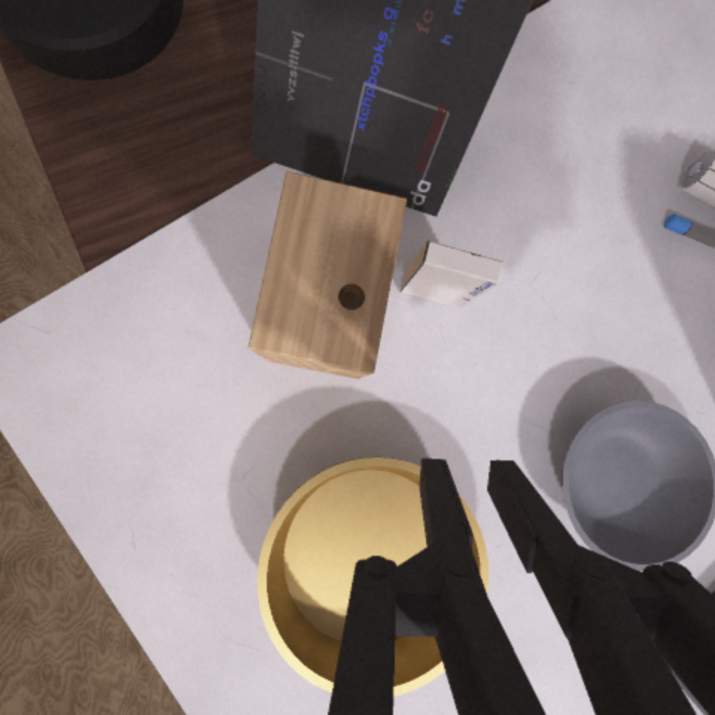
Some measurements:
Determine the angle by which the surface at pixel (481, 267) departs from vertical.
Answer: 90 degrees.
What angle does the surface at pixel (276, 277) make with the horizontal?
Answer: 0 degrees.
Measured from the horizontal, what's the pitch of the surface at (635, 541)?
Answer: 50 degrees.
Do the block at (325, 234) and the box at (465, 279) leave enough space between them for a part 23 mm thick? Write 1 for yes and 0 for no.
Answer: 0
